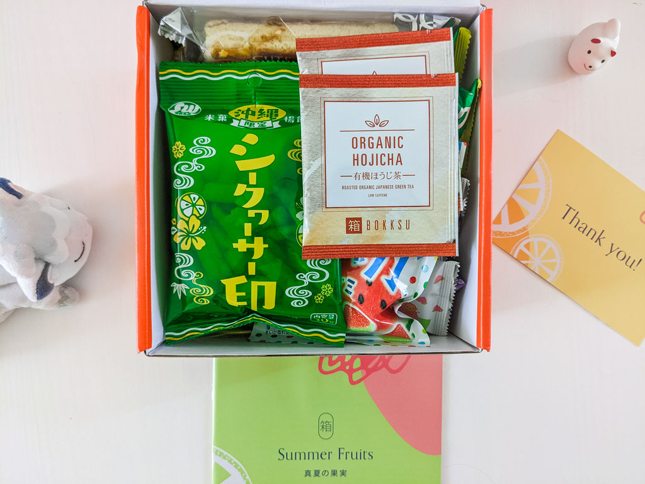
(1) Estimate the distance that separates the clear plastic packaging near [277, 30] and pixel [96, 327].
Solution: 17.9 cm
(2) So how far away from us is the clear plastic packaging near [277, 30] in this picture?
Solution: 23.3 cm
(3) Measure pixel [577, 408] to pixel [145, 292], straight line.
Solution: 24.1 cm
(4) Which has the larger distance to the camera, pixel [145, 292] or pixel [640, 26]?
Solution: pixel [640, 26]
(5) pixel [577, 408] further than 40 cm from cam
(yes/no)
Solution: no
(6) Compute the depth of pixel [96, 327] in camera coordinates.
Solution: 26.7 cm
